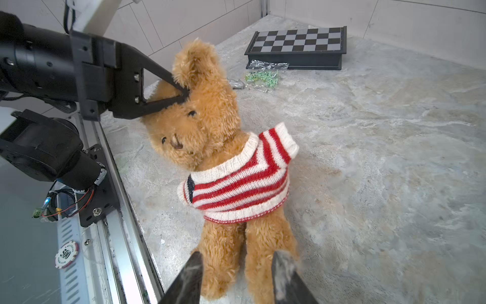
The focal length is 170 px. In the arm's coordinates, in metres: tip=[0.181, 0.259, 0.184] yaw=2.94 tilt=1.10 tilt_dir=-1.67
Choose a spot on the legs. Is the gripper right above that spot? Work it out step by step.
Legs: pixel (223, 253)
Going straight down, the gripper lands at: (252, 278)
Offset right in the image ≈ -0.034 m
Offset up in the image ≈ 0.025 m
Image right, in the arm's axes = (cos(yaw), sin(yaw)) = (cos(2.94), sin(2.94)) = (-0.980, 0.200)
Image up, in the arm's axes = (-sin(yaw), cos(yaw)) = (-0.200, -0.980)
Move = offset right × image right + offset up × image up = -0.034 × (-0.980, 0.200) + 0.025 × (-0.200, -0.980) = (0.028, -0.031) m
Target = tip + move = (0.181, 0.259) + (0.028, -0.031) = (0.209, 0.228) m
Length of the move = √(0.028² + (-0.031)²) = 0.042 m
Lined up (within 0.02 m)? 0.042 ≥ 0.02, so no
